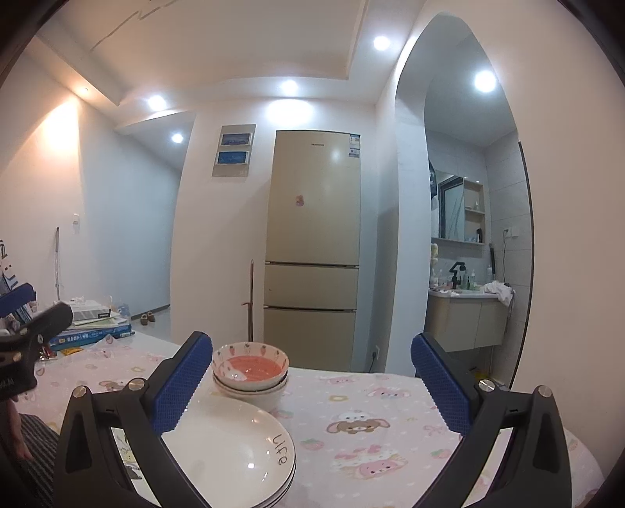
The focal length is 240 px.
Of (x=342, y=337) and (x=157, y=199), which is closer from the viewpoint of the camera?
(x=342, y=337)

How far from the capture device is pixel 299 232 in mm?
1305

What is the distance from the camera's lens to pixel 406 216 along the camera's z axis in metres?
1.394

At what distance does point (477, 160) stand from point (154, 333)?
4.059 metres

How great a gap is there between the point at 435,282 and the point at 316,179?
114.6cm

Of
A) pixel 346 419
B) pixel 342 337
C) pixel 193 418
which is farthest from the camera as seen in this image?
pixel 342 337

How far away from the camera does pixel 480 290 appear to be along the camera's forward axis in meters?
1.597

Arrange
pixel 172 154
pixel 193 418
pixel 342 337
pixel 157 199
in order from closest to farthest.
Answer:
pixel 193 418, pixel 342 337, pixel 172 154, pixel 157 199

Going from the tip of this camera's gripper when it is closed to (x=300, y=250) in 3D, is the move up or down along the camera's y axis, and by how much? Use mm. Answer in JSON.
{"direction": "up", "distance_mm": 108}

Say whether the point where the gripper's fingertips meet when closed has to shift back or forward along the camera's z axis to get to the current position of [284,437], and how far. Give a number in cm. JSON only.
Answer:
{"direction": "forward", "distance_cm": 9.0}

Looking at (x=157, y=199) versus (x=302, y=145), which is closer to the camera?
(x=302, y=145)

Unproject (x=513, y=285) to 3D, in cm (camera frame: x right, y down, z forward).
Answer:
(171.1, 18.6, 150.5)

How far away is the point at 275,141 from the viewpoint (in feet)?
4.282

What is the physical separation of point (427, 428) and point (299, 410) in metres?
0.212

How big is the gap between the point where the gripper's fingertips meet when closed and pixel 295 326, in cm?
121.0

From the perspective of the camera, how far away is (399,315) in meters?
1.395

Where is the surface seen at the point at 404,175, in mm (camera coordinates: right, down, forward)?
(596, -566, 1394)

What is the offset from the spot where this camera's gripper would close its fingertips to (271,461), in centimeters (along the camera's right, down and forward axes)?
(-4.5, 17.9, 6.3)

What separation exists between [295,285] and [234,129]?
59.11 inches

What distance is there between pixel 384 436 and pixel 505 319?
1.827 meters

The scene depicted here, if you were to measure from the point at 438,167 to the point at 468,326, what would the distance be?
1.399m

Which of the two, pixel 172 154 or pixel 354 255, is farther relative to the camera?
pixel 172 154

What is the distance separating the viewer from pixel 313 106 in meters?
1.817

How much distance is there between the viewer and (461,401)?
59 millimetres

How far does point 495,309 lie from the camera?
1397mm

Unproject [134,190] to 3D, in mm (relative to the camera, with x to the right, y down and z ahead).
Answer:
(-2356, -975, 2438)

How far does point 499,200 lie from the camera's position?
171.1 cm
